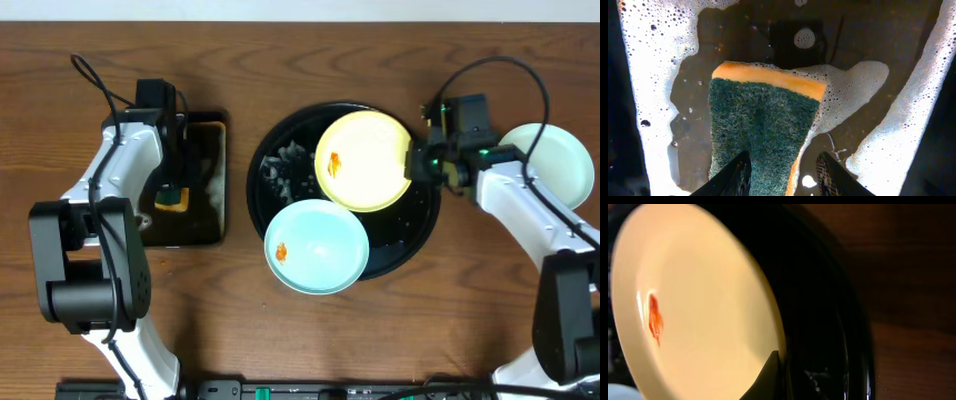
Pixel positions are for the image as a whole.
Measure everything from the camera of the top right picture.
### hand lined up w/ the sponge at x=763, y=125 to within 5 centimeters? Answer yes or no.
yes

